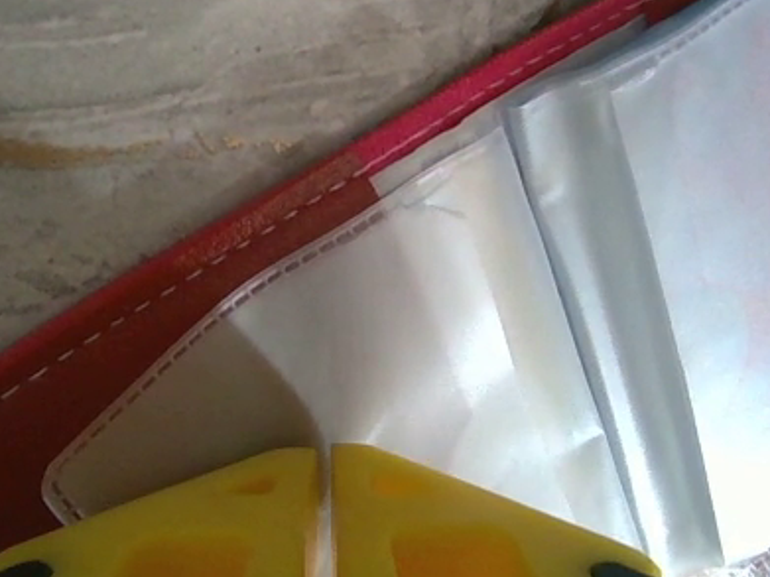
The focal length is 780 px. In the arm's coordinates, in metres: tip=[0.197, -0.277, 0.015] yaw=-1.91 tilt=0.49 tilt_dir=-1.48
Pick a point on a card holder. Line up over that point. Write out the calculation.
Card holder: at (160, 312)
Spot straight below the gripper: (303, 467)
Offset right in the image ≈ -0.018 m
Offset up in the image ≈ 0.026 m
Image right, in the arm's axes = (cos(yaw), sin(yaw)) = (cos(-1.91), sin(-1.91)) = (-0.333, -0.943)
Image up, in the arm's axes = (-sin(yaw), cos(yaw)) = (0.943, -0.333)
Move = offset right · image right + offset up · image up = -0.018 · (-0.333, -0.943) + 0.026 · (0.943, -0.333) = (0.031, 0.008) m
Target = tip + move = (0.197, -0.277) + (0.031, 0.008) = (0.228, -0.269) m
Distance to move = √(0.031² + 0.008²) = 0.032 m
Lined up already (within 0.02 m)? 0.032 ≥ 0.02, so no
